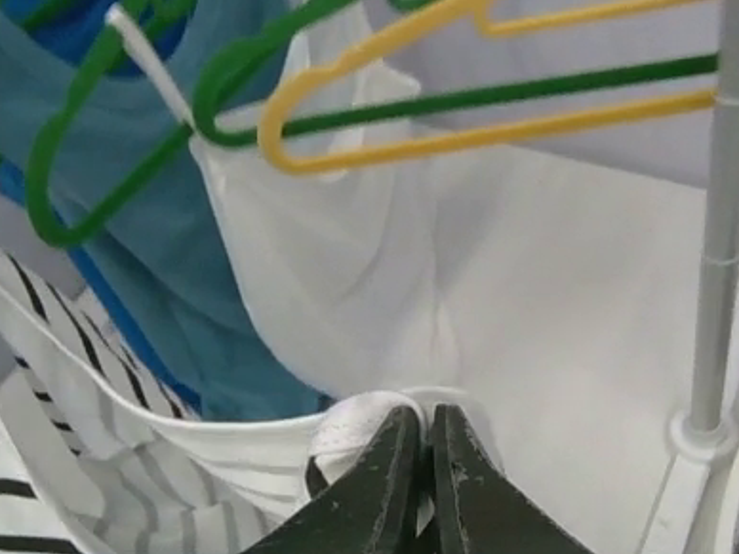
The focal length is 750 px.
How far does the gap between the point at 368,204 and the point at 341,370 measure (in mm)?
148

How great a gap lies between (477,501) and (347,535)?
1.9 cm

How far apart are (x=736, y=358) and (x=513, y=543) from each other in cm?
64.9

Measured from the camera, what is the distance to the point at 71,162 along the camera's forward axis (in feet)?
1.687

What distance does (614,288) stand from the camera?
74.3 centimetres

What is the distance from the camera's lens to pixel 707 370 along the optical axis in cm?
52.1

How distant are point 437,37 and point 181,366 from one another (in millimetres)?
463

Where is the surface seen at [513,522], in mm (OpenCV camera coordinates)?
(17, 29, 85)

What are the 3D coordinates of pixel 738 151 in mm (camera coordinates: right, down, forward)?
(190, -65, 371)

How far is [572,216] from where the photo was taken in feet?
2.674

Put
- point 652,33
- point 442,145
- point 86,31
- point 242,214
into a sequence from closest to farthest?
point 442,145, point 242,214, point 86,31, point 652,33

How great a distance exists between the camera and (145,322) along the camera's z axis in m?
0.650

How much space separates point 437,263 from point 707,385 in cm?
34.6

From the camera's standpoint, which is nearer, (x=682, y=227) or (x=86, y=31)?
(x=86, y=31)

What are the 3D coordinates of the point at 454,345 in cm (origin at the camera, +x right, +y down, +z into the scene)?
(8.5, 6.9, 74.2)

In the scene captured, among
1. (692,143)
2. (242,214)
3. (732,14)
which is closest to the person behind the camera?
(732,14)

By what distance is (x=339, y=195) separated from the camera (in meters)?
0.586

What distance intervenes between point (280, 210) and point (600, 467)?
0.349 m

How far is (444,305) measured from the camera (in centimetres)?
77.9

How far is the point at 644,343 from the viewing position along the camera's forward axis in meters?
0.694

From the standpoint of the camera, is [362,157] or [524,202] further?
[524,202]

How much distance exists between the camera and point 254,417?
0.717 metres

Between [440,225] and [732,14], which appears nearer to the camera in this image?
[732,14]
